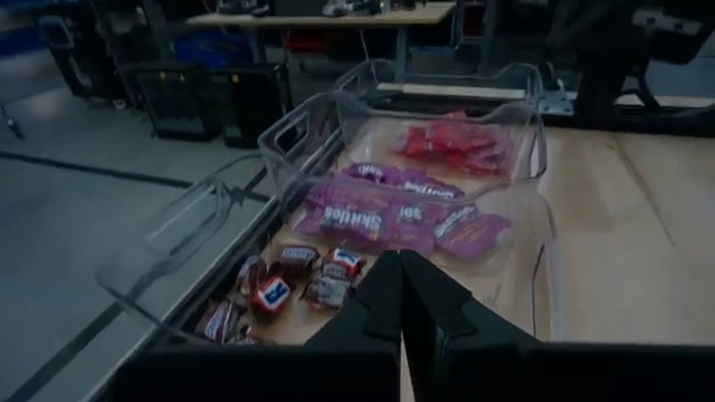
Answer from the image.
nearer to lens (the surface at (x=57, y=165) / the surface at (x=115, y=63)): surface at (x=57, y=165)
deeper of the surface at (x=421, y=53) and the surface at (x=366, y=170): surface at (x=421, y=53)
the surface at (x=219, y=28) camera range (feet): 9.6
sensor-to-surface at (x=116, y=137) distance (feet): 9.1
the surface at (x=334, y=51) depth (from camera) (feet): 8.8
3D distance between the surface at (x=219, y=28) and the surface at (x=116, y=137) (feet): 3.9
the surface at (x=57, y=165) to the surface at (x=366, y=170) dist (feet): 9.5
